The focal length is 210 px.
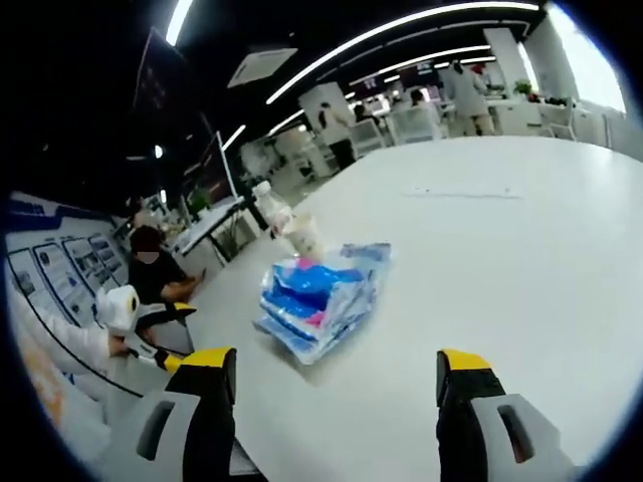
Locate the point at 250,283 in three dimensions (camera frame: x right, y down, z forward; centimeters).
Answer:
(-19.3, 7.8, 47.1)

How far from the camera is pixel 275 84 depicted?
3375mm

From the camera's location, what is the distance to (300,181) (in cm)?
459.7

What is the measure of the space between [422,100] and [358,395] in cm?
307.3

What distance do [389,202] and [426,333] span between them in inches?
14.33

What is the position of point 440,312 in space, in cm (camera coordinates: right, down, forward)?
(12.7, 7.3, 22.0)

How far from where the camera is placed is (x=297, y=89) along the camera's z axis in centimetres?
379.2

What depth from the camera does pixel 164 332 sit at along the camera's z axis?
354 millimetres

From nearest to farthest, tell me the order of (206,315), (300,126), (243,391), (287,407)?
(287,407)
(243,391)
(206,315)
(300,126)

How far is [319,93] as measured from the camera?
3.831 metres

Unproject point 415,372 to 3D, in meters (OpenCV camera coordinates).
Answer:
(0.084, 0.123, 0.178)

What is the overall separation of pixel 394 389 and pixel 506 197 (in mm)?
405

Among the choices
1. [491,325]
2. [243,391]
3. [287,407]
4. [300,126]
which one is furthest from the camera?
[300,126]

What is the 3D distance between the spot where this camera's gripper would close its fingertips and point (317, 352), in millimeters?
110

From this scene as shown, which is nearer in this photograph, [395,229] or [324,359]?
[324,359]

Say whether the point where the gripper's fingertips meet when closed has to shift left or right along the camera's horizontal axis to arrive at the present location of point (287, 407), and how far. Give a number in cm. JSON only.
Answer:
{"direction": "left", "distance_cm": 6.4}

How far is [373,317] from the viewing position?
259mm

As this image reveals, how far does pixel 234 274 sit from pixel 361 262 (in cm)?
39.4

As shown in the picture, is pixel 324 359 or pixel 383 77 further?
pixel 383 77

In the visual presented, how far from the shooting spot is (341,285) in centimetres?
24.7

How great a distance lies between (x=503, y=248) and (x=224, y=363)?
0.343 meters

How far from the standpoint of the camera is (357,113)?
2740 millimetres

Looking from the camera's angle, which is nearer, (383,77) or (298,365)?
(298,365)

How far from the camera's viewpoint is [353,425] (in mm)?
156

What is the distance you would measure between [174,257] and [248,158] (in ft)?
12.081

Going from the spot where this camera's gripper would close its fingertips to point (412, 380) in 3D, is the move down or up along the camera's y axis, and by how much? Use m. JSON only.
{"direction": "down", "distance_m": 0.074}

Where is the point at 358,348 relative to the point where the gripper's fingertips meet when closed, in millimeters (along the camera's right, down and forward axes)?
(19, 61, 104)
